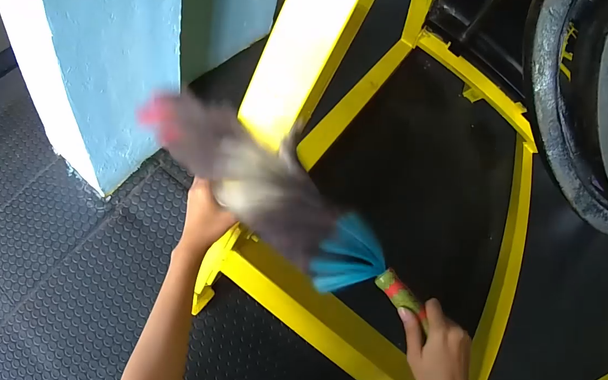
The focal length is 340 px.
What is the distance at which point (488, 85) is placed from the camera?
1166 mm

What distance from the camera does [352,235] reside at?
12.97 inches

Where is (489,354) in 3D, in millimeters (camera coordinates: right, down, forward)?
(503, 392, 707)

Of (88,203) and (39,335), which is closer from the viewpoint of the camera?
(39,335)

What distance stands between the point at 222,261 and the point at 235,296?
195mm

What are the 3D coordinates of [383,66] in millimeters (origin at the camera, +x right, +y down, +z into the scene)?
(301, -443, 1155)

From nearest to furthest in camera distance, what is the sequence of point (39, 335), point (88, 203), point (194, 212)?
point (194, 212)
point (39, 335)
point (88, 203)

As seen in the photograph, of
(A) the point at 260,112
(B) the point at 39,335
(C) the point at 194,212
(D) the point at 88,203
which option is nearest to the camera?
(A) the point at 260,112

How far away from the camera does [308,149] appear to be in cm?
82.7

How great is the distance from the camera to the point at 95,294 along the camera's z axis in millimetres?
564

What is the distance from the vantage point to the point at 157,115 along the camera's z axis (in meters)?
0.397

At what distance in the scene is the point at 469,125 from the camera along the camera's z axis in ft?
4.246

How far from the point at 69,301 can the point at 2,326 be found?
0.177 m

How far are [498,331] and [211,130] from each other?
2.817ft

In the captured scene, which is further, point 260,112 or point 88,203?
point 88,203

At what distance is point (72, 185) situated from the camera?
656mm

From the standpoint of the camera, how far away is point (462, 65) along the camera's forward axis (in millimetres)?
1136

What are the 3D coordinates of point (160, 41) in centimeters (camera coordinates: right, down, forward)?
(-24.3, -27.6, 53.3)

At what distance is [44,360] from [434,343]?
67.8 centimetres

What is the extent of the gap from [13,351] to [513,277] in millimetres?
1295

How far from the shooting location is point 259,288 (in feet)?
1.596

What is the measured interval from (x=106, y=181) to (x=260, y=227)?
48.1cm
